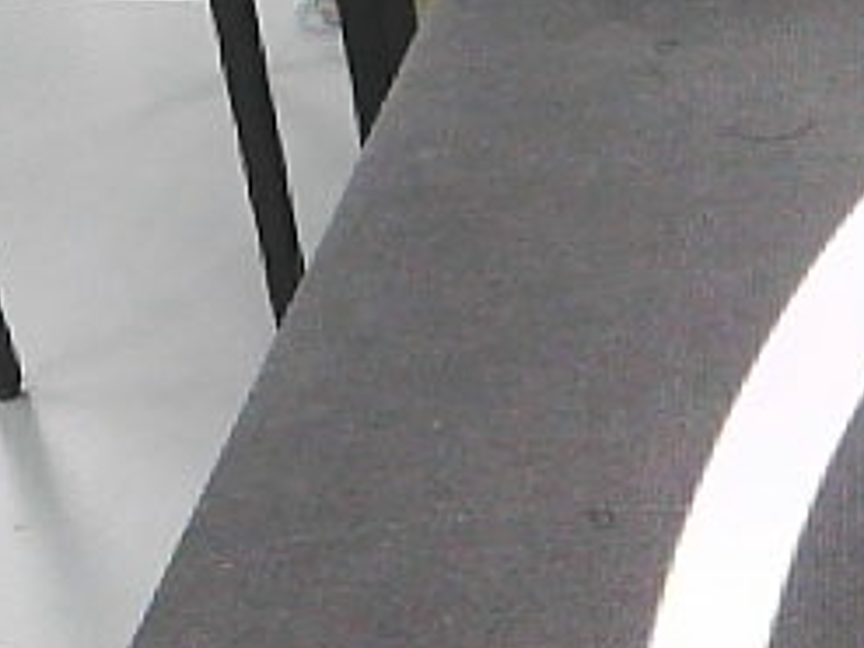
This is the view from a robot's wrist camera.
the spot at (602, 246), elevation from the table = 0.000 m.
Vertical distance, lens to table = 0.358 m.
